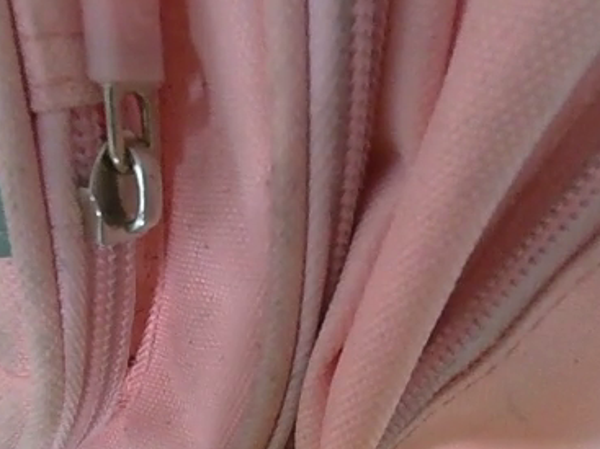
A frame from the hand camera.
2 inches — is point (417, 84) closer than that to the camera? (Y/N) N
Measure how far point (443, 245) and point (321, 12) are from each other. Measure in inches. Number only. 1.2
Range to point (321, 12)? Measure in inches. Number only. 2.9
Of the two, point (574, 430) and point (443, 245), which is closest to the camera? point (443, 245)
Tell me how far into the scene point (571, 167) sits, measured from the camera. Measure in inches. Number only. 3.3
